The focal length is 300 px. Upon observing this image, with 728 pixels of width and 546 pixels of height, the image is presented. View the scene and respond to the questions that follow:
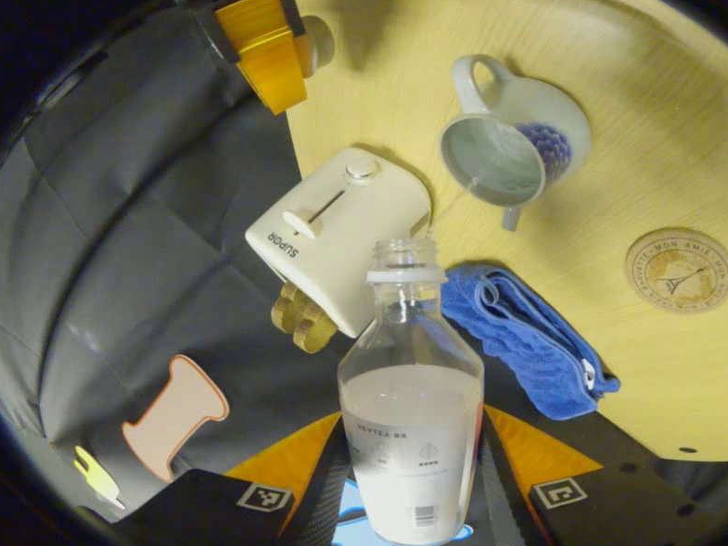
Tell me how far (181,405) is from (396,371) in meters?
0.46

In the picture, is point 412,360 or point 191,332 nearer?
point 412,360

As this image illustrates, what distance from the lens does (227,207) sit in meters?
0.48

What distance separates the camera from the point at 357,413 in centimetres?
9.6

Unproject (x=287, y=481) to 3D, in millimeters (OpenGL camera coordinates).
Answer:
(-28, -75, -72)

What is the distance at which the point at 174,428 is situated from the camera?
356 mm

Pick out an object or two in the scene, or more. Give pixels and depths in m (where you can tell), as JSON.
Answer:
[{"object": "white label", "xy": [414, 482], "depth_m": 0.082}, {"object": "pale wooden table", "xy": [701, 144]}, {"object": "round cork coaster", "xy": [680, 270]}, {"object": "folded blue cloth", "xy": [530, 334]}]

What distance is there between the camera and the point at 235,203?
0.48 metres

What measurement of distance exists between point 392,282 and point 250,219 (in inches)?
17.10

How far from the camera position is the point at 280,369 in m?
0.42

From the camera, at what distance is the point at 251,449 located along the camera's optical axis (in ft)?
1.26

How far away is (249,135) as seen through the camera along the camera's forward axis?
0.51 metres

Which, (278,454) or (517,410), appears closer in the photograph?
(278,454)

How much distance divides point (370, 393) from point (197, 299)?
421mm

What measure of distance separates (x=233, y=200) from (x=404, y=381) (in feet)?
1.64

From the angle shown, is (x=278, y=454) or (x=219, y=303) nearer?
(x=278, y=454)

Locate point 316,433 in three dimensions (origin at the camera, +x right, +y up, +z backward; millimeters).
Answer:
(-22, -75, -107)

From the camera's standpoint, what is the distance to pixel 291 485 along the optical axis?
69 mm
